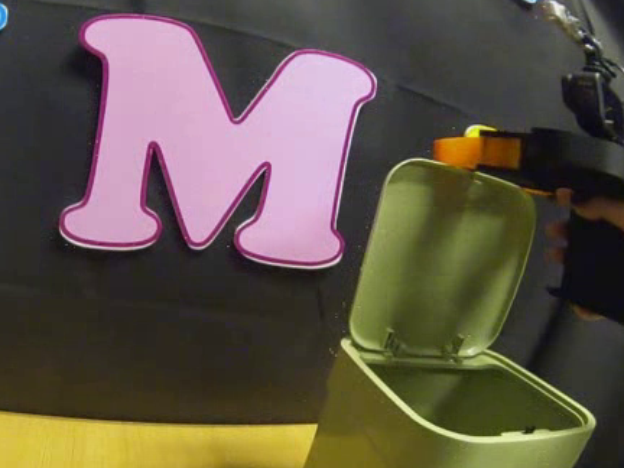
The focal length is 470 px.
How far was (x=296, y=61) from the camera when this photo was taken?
51.1 centimetres

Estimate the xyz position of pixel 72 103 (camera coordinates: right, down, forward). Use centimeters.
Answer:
(-23.0, -16.3, 41.9)

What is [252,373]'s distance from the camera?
0.59 metres

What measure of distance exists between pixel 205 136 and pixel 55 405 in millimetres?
442

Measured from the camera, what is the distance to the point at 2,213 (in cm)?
41.0

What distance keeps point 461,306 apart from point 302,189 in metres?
0.23

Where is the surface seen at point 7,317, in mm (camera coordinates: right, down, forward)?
(-349, 107, 444)

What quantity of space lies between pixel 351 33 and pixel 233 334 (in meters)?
0.45

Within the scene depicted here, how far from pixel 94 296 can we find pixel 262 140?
11.10 inches

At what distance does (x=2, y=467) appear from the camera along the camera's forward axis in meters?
0.40

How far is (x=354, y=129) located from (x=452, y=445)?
40.7 cm

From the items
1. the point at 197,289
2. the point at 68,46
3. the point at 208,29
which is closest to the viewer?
the point at 68,46

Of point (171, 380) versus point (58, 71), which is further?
point (171, 380)

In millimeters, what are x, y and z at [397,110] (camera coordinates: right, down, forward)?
(123, -175, 578)

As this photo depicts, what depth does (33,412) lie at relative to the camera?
0.51 metres

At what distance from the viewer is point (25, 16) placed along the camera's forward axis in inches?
14.79

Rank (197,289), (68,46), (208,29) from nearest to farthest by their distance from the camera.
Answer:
(68,46) < (208,29) < (197,289)

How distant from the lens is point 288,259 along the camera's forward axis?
555mm

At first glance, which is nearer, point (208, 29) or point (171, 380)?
point (208, 29)

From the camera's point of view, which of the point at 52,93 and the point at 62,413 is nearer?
the point at 52,93

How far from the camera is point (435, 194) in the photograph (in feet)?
1.48

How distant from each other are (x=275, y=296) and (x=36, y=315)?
0.29m

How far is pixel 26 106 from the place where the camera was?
1.303 ft
